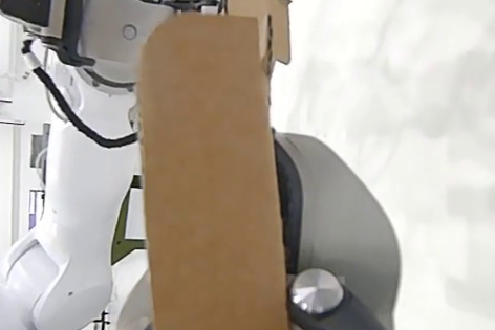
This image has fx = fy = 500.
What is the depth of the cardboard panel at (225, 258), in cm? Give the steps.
True size ≈ 2.3 cm
Endpoints: (149, 265), (284, 253)
Size in the image = √((284 − 149)² + (265 − 253)²) = 136 px
Distance from the camera = focal length × true size ÷ size in the image = 500 × 2.3 ÷ 136 = 8.5 cm
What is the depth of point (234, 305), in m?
0.08
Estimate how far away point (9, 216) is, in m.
5.76
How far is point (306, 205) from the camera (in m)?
0.11
